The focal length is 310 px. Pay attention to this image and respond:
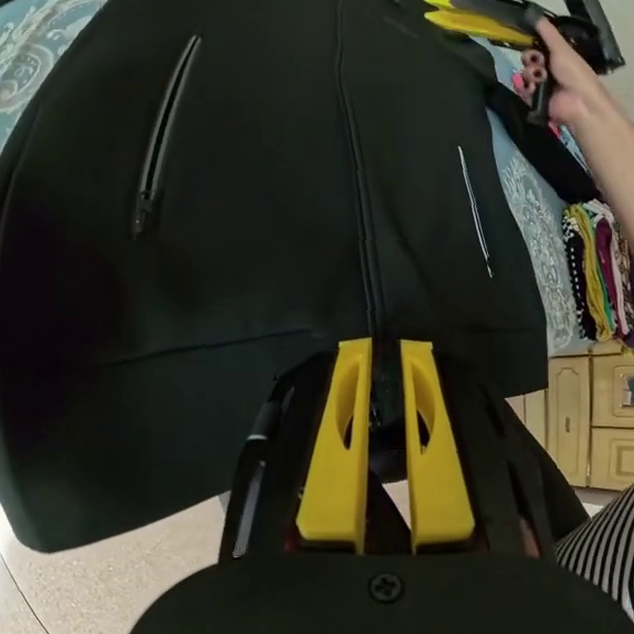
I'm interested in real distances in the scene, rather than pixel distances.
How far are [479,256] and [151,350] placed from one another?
0.922 feet

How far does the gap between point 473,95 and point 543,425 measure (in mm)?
1415

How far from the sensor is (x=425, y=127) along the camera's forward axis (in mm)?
273

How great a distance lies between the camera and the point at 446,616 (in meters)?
0.03

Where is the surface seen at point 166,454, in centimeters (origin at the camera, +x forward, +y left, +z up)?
(11.5, 6.6, -5.4)

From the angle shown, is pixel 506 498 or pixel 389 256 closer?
pixel 506 498

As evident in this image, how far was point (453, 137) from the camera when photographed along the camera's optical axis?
297 mm

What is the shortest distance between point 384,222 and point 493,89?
39.4cm

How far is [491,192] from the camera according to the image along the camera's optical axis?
31.2 cm

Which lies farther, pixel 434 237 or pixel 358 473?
pixel 434 237

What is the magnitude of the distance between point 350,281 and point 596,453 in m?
1.49

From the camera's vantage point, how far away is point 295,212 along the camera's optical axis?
17.6 centimetres

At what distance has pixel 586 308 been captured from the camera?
0.47 metres

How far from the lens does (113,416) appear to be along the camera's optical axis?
4.31 inches

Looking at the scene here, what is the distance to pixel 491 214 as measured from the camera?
30.1 centimetres

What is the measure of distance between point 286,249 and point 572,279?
0.64 metres

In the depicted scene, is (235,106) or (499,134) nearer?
(235,106)

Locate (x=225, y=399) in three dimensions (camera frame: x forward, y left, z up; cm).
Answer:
(13.4, 4.2, -3.6)

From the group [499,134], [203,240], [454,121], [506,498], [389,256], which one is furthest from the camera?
[499,134]

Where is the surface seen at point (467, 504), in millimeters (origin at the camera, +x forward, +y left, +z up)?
(55, -33, -43)

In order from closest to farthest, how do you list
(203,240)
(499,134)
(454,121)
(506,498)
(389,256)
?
(506,498), (203,240), (389,256), (454,121), (499,134)

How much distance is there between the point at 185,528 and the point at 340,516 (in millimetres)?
589

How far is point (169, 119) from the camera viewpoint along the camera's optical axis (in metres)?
0.15
